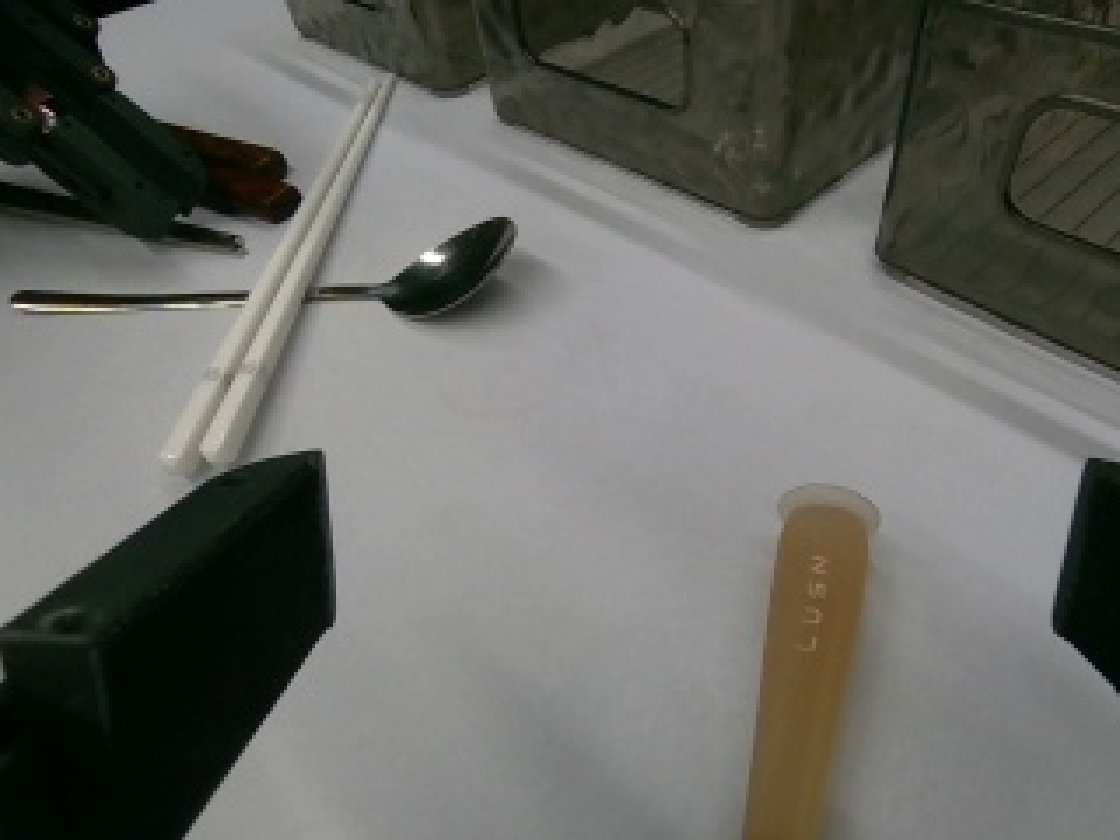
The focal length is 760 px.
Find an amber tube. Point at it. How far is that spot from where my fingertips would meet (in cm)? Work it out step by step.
Where the fingertips would meet: at (675, 464), depth ≈ 11.2 cm
Amber tube: at (813, 684), depth ≈ 13.3 cm
Forward = object depth - fingertip depth = 13.3 - 11.2 = 2.1 cm
Right of the fingertips ≈ 2.6 cm
Down from the fingertips ≈ 4.0 cm
Straight-line distance = sqrt(forward^2 + right^2 + down^2) = sqrt(2.1^2 + 2.6^2 + 4.0^2) = 5.2 cm
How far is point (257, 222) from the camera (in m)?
0.287
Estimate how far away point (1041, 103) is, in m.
0.168
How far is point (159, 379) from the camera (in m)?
0.230
